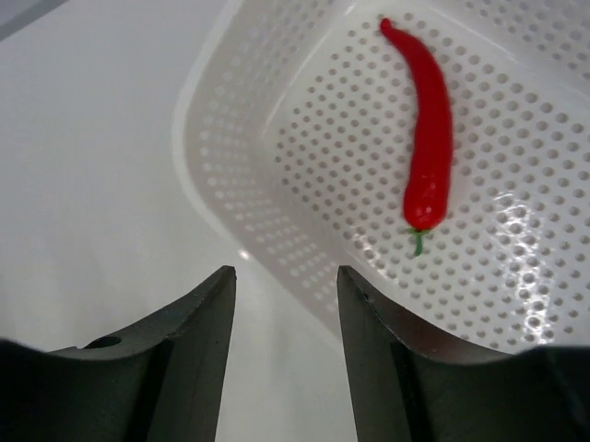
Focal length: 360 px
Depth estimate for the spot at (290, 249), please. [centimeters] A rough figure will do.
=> 27cm
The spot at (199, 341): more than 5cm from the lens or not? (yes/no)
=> Yes
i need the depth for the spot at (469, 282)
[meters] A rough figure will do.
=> 0.27m
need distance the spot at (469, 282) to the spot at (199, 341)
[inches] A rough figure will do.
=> 9in
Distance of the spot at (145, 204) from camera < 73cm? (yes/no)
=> Yes
